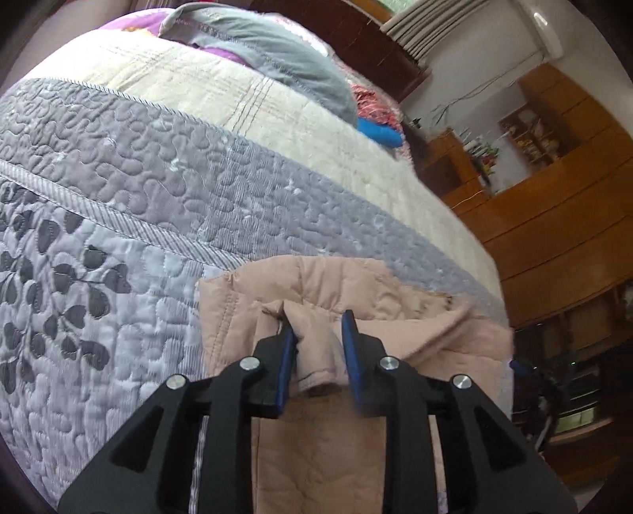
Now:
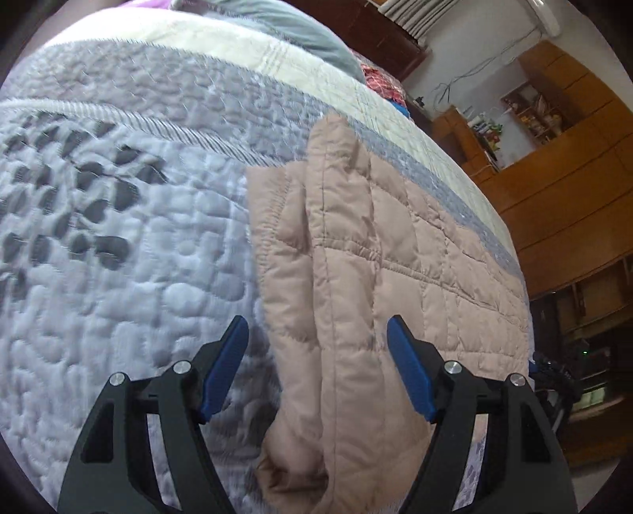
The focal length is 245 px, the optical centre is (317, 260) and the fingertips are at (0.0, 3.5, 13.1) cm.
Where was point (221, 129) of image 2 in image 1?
[180, 222]
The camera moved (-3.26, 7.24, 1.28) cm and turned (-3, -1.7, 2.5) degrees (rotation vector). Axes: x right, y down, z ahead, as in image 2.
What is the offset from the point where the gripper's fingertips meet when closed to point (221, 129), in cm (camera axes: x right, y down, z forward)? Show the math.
Same point in image 1: (180, 222)
Lens distortion: too large to triangulate
Depth ~ 17.3 cm
Right of the camera ~ -8.1 cm
Down from the camera ~ -11.1 cm
From the fingertips = (right, down, depth) - fingertips = (-8.1, -11.1, 17.3) - (0.0, 3.5, 13.1) = (-8.1, -14.6, 4.2) cm
If I closed now, would that point be between the fingertips? no
